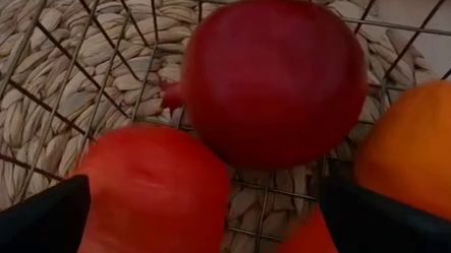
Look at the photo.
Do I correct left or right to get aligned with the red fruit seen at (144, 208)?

Left

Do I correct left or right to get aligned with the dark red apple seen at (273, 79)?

Right

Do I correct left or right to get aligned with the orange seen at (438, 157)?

Right

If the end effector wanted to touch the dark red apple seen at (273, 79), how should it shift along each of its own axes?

2.4 centimeters right, 3.3 centimeters up, 2.5 centimeters forward

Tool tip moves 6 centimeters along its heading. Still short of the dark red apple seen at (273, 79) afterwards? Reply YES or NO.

NO

